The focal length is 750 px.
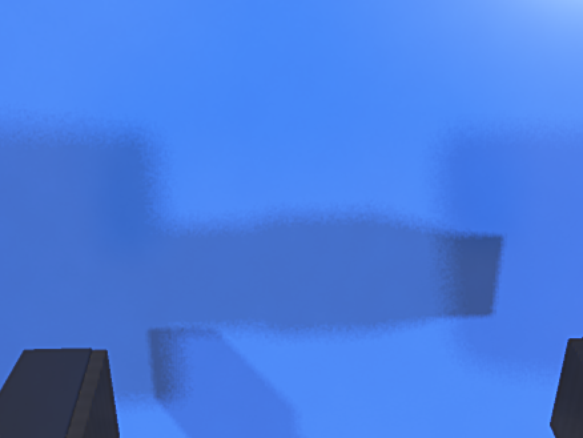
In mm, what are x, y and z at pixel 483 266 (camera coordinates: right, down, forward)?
(33, 8, 130)

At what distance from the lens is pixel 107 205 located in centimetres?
12.1

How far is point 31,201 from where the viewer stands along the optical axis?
120 millimetres

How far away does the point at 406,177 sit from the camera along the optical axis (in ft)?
0.397

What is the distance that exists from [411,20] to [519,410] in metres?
0.081

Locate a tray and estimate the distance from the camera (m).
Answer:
[266, 177], 0.120 m

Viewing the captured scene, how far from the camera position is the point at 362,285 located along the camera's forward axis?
0.429 feet

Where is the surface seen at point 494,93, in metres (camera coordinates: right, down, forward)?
(0.031, -0.019, 0.115)

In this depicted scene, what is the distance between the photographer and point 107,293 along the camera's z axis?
0.423ft

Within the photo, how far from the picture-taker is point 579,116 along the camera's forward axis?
4.62 inches

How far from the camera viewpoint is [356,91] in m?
0.113

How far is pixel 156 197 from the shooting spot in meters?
0.120

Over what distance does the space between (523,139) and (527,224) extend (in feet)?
0.052
